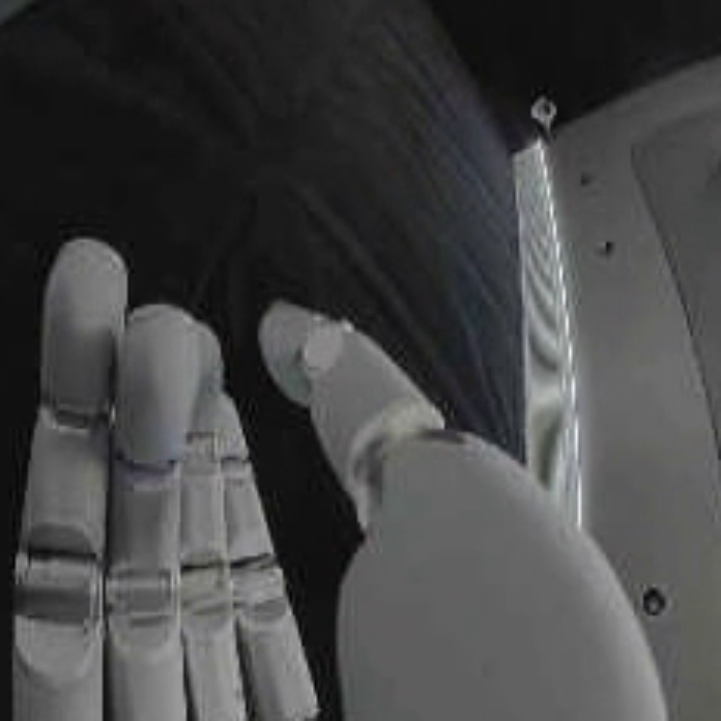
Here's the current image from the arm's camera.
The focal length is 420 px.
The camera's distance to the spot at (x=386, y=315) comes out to 1.1 metres.
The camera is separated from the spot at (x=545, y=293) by 2.1 metres.
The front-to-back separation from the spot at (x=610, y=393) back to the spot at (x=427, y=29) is 0.5 metres.
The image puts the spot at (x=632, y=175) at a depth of 1.9 metres.
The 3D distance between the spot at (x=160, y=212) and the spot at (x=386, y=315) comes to 0.6 metres.
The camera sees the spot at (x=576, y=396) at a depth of 1.7 metres.
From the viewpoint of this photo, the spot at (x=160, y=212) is 0.6 metres away.
